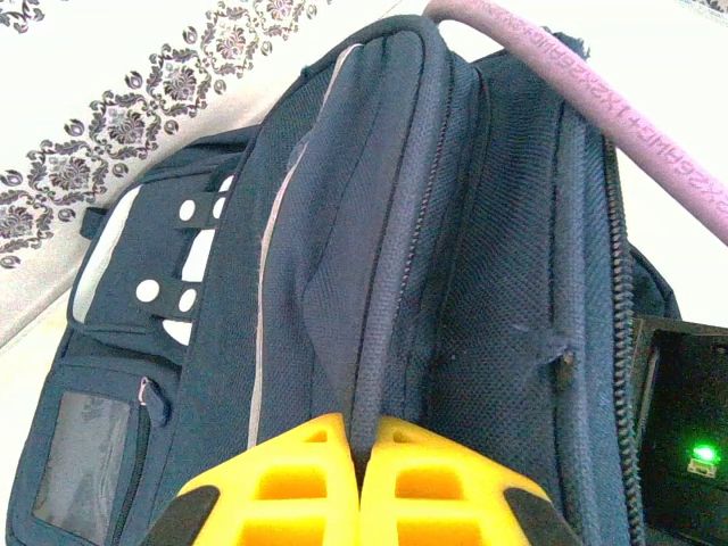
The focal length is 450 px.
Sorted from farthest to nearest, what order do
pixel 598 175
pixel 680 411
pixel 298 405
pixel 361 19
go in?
pixel 361 19 → pixel 680 411 → pixel 298 405 → pixel 598 175

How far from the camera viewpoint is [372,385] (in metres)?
0.081

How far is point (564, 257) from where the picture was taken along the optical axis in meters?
0.084

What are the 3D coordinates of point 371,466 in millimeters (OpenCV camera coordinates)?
(2, 30, 69)

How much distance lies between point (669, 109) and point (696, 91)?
3.1 cm

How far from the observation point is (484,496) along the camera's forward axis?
0.062m

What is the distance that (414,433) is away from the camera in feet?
0.266

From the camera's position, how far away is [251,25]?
39.8 cm

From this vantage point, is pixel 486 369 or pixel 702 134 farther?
pixel 702 134

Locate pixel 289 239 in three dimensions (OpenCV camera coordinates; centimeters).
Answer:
(-1.8, -1.0, 12.1)

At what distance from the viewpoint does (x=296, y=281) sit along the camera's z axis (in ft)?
0.394

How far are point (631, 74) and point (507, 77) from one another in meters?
0.398

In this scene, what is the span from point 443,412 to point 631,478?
3.6 cm

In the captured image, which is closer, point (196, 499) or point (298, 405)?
point (196, 499)

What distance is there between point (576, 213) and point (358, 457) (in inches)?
2.38

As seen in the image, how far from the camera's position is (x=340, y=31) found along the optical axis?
47.2 cm

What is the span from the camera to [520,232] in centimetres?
9.3
